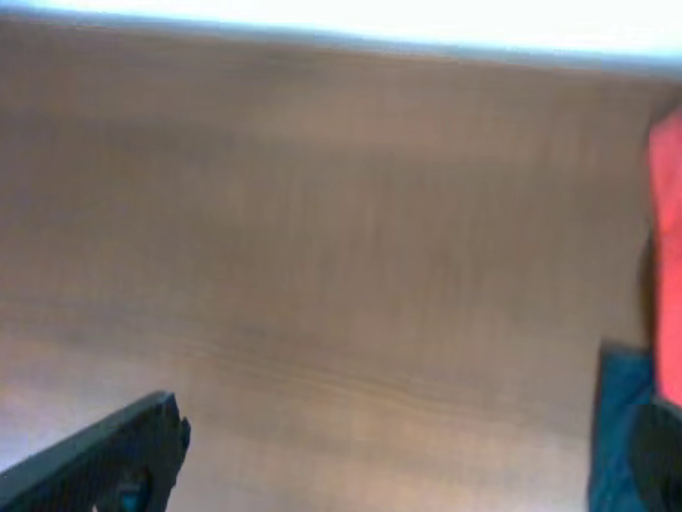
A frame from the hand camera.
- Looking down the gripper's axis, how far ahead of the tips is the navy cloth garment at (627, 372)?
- 29.1 centimeters
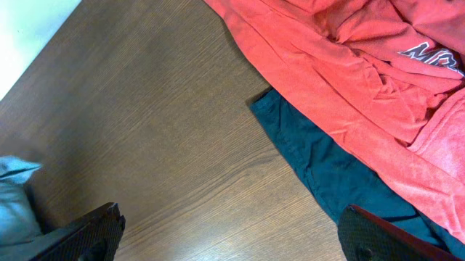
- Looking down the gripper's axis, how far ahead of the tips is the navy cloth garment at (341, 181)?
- 19.0 centimeters
